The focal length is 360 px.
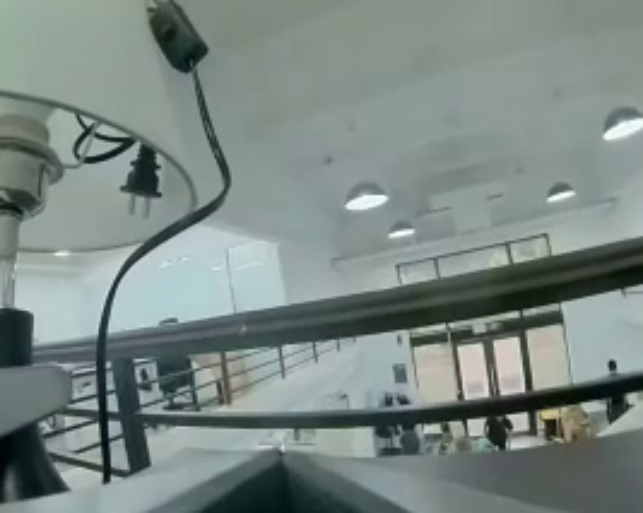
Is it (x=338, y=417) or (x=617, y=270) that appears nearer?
(x=617, y=270)

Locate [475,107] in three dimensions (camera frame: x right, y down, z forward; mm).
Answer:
(1962, -1880, 4283)

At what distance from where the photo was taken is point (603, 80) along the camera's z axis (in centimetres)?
380.4

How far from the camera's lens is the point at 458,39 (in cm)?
328.1

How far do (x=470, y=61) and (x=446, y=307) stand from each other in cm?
399.0

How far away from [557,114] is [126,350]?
568.1 centimetres

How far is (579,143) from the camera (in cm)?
508.2

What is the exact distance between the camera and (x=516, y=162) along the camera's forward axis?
18.287 feet

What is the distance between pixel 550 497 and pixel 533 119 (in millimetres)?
5428

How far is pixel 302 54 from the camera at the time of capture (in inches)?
129.31

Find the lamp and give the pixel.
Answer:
(10, 97)

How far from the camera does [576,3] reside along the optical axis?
278.1 centimetres

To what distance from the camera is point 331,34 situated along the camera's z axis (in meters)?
3.114

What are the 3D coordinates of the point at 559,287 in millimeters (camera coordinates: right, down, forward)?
(377, 48, 525)

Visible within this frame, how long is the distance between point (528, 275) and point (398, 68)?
3.731 m

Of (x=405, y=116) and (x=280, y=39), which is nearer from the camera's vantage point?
(x=280, y=39)

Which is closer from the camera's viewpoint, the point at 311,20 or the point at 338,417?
the point at 338,417

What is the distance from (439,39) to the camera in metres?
3.283
